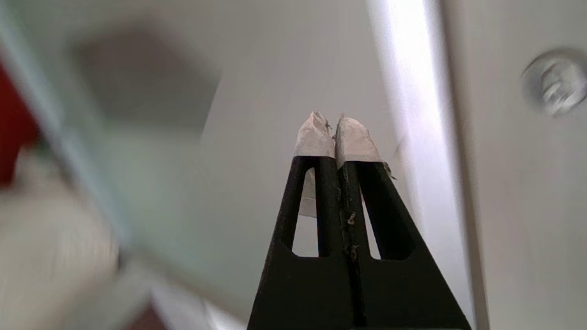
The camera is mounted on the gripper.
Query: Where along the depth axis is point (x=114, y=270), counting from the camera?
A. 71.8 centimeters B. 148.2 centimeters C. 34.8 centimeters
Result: A
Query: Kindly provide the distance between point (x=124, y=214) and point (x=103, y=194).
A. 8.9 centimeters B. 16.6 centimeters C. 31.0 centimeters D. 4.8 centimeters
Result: D
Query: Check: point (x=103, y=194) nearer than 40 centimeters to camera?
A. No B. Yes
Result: A
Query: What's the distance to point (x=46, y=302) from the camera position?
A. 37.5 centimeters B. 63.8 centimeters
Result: B
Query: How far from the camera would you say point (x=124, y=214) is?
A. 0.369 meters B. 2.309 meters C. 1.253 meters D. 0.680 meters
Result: D
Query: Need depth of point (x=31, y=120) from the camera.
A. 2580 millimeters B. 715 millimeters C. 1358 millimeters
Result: B
